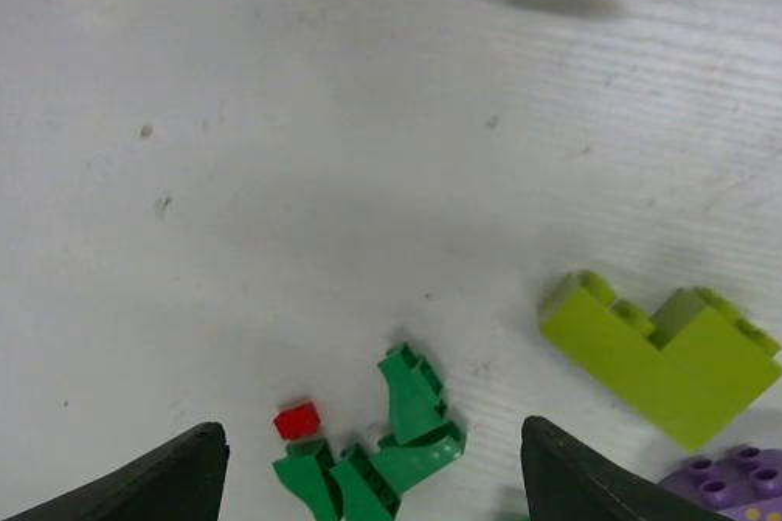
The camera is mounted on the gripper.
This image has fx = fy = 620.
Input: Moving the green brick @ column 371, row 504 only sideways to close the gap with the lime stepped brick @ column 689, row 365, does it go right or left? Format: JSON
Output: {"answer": "right"}
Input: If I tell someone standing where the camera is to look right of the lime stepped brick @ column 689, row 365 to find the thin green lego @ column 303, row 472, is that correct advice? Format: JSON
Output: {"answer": "no"}
